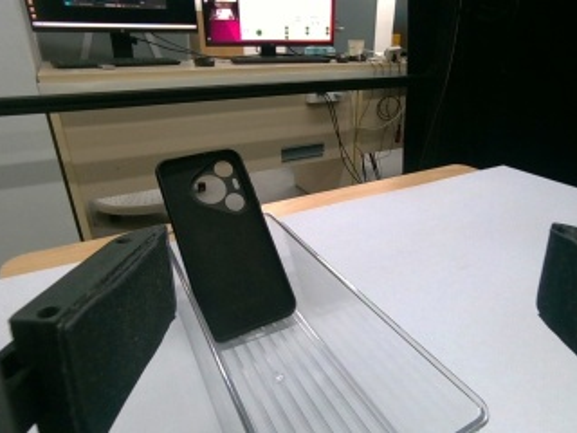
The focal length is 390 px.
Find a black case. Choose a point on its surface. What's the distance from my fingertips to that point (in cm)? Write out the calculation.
Where the fingertips would meet: at (346, 242), depth: about 11.4 cm
Black case: at (233, 266), depth: about 33.5 cm
Ahead = object depth - fingertip depth = 33.5 - 11.4 = 22.1 cm
Right of the fingertips: about -7.8 cm
Down from the fingertips: about 3.5 cm
Distance = sqrt(ahead^2 + right^2 + down^2) = sqrt(22.1^2 + (-7.8)^2 + 3.5^2) = 23.7 cm
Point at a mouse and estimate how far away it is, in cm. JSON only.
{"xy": [204, 60], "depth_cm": 149.1}
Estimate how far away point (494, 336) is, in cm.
32.4
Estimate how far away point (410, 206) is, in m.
0.568
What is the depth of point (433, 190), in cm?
62.7
